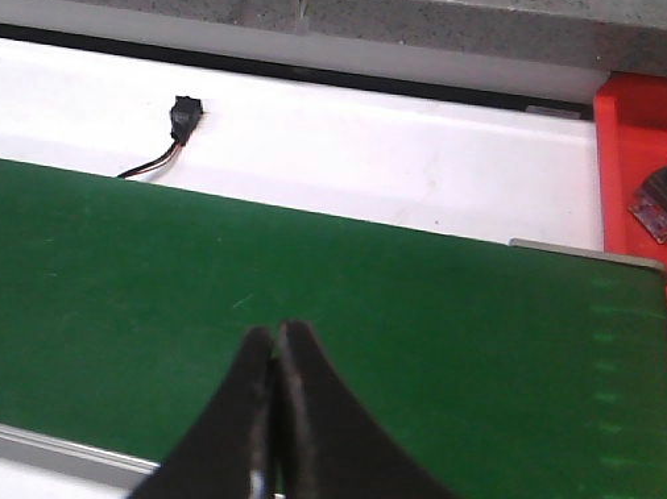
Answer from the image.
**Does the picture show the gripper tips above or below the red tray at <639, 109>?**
In the picture, the gripper tips are below the red tray at <639, 109>.

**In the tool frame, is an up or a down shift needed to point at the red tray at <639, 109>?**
Move down.

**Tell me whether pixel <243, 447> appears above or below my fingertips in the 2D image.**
Pixel <243, 447> appears below the fingertips in the 2D image.

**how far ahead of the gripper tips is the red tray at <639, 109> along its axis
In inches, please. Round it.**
The red tray at <639, 109>: 14 inches.

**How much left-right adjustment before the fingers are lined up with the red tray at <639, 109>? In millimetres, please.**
That's 255 millimetres right.

